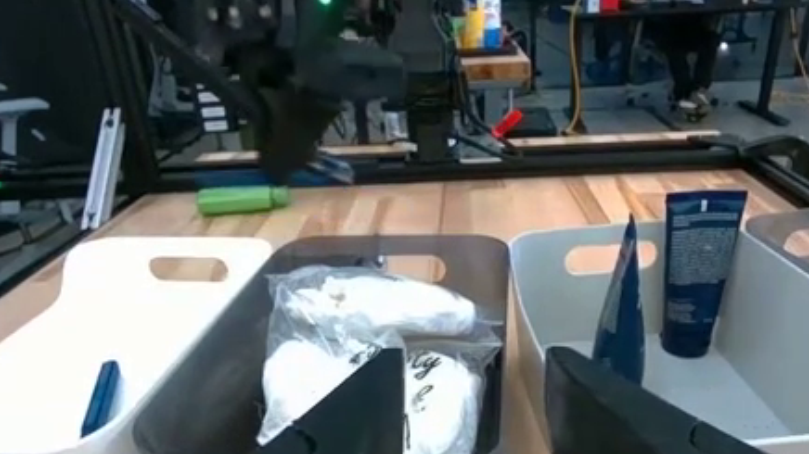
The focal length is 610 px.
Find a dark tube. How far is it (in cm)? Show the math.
Location: (702, 269)
Edges: (695, 356), (707, 189)
Size in the image = √((707 - 695)² + (356 - 189)²) = 167 px
Actual size ≈ 10.2 cm
Distance = focal length × actual size / size in the image = 610 × 10.2 / 167 = 37.3 cm
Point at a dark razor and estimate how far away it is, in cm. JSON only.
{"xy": [101, 397], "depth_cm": 35.4}
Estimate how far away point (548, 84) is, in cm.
413.5
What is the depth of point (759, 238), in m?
0.35
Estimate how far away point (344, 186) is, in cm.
73.7
